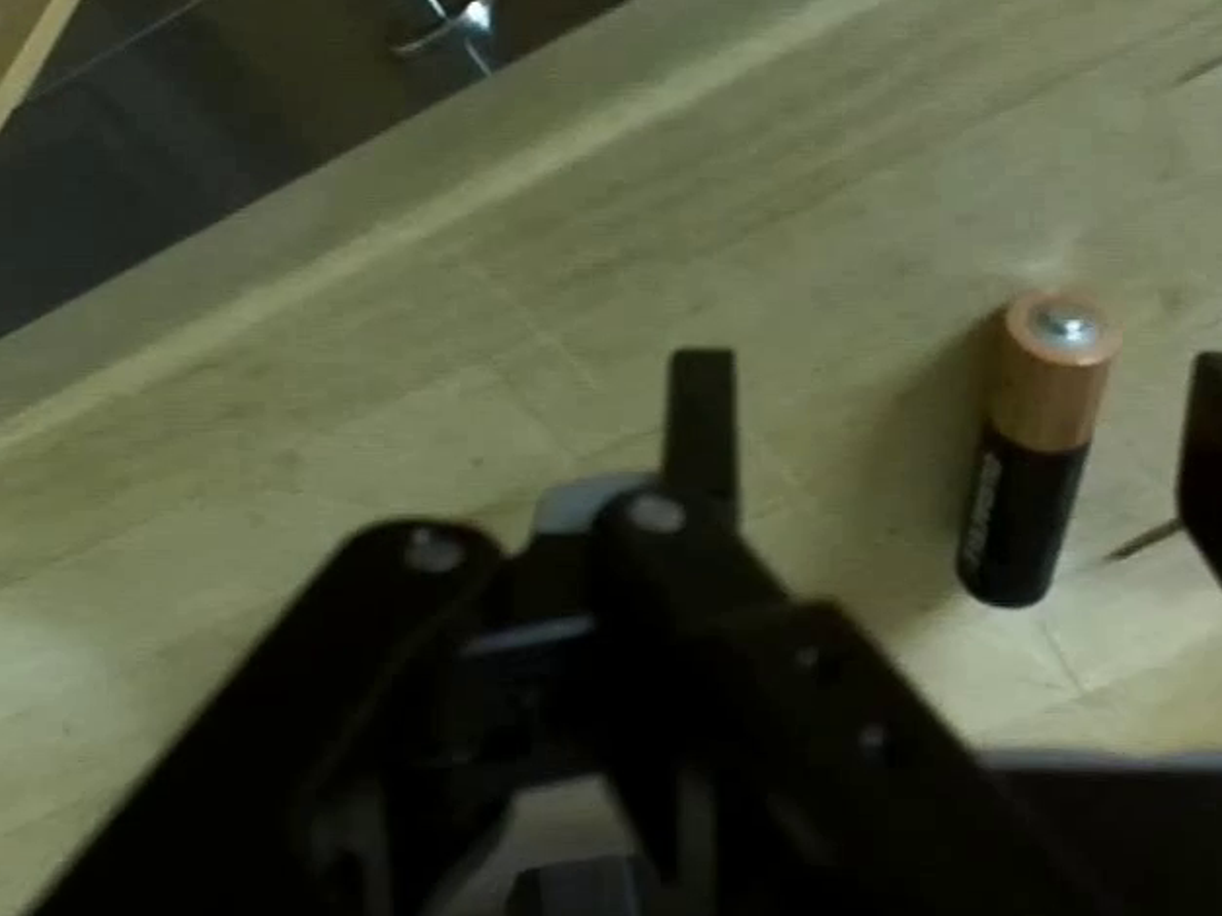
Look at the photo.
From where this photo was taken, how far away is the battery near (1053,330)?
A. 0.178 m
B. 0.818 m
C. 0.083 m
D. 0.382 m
A. 0.178 m
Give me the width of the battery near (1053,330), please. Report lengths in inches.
0.5 in
